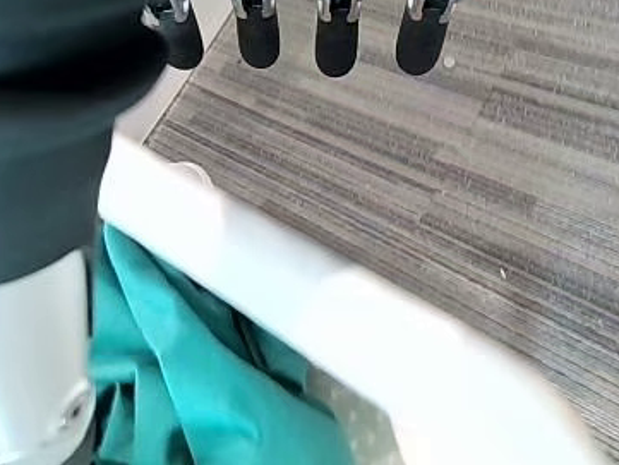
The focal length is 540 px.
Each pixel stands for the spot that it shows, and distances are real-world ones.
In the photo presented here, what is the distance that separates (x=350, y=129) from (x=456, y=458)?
563 mm

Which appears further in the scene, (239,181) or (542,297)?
(239,181)

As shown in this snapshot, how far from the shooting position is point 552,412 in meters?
0.07

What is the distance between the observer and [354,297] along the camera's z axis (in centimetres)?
8.7

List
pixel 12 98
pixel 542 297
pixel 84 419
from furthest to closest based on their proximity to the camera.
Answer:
pixel 542 297
pixel 84 419
pixel 12 98

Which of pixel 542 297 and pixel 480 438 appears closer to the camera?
pixel 480 438

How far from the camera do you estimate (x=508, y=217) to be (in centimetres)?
54.0

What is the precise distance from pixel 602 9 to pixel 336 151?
0.31m

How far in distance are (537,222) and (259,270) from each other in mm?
492

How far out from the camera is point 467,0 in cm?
61.2

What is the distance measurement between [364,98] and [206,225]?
54.1 centimetres

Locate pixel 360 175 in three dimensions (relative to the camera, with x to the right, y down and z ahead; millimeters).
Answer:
(57, -64, 599)

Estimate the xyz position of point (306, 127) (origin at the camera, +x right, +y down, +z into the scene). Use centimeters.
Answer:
(-0.4, -12.6, 63.9)

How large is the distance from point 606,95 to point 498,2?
0.16 metres

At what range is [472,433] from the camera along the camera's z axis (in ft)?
0.24

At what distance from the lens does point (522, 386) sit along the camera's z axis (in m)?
0.08

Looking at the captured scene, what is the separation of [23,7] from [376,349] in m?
0.06

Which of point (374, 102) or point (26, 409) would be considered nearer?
point (26, 409)

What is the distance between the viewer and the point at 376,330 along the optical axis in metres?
0.08

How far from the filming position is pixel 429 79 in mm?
602

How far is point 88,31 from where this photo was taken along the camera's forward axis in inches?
1.90

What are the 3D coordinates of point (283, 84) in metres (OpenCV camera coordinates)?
(-0.033, -0.186, 0.665)

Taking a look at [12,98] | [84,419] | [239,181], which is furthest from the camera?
[239,181]
